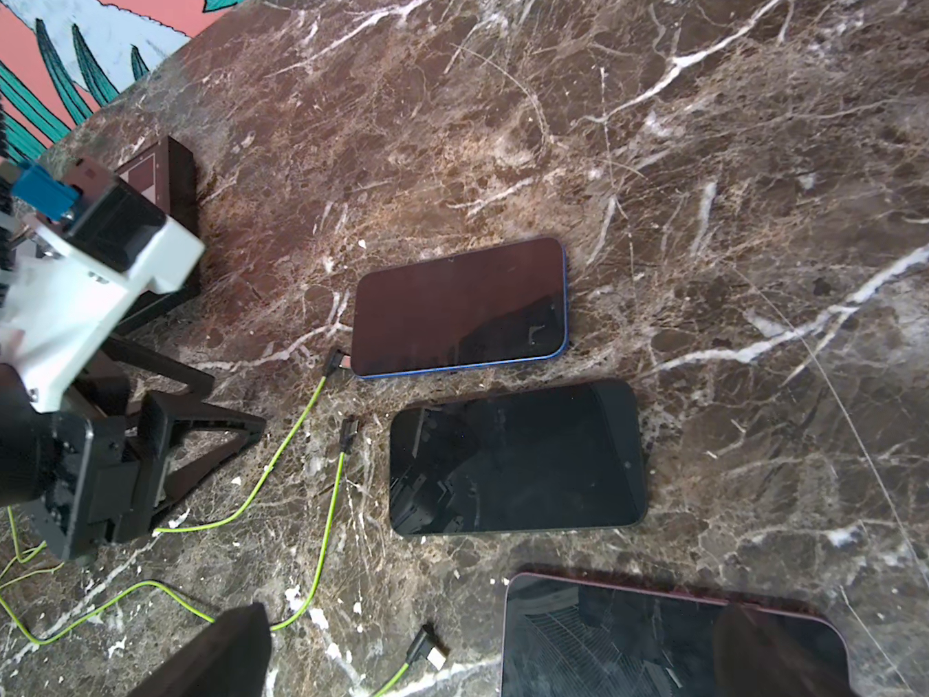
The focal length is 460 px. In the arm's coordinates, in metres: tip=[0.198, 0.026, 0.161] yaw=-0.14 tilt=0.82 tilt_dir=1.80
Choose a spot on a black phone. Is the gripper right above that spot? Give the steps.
Black phone: at (610, 675)
Going straight down, the gripper lands at: (599, 562)
Offset right in the image ≈ 0.002 m
Offset up in the image ≈ -0.046 m
Image right, in the arm's axes = (cos(yaw), sin(yaw)) = (cos(-0.14), sin(-0.14)) = (0.990, -0.140)
Image up, in the arm's axes = (-sin(yaw), cos(yaw)) = (0.140, 0.990)
Move = offset right · image right + offset up · image up = 0.002 · (0.990, -0.140) + (-0.046) · (0.140, 0.990) = (-0.004, -0.046) m
New position = tip + move = (0.198, 0.026) + (-0.004, -0.046) = (0.194, -0.020) m
Length of the move = √((-0.004)² + (-0.046)²) = 0.046 m
Lined up (within 0.02 m)? 0.046 ≥ 0.02, so no
